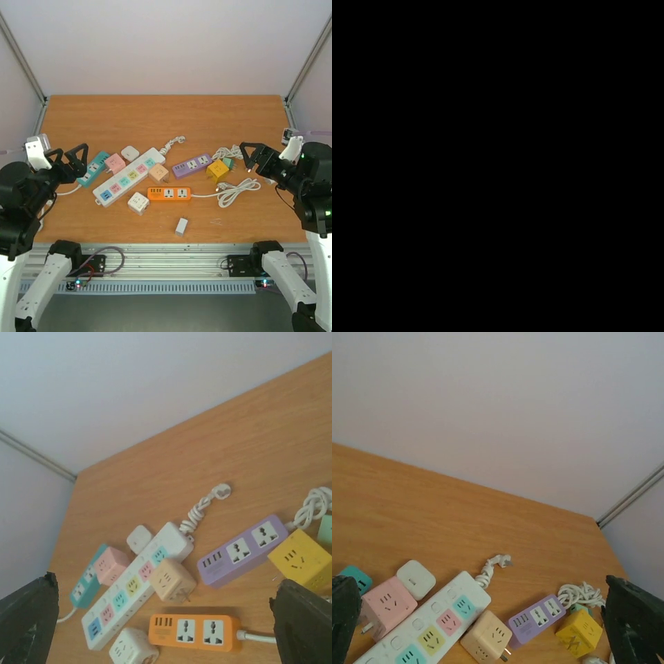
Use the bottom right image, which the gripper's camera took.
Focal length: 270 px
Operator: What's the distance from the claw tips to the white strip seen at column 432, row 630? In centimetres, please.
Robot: I'd put it at 37.4 cm.
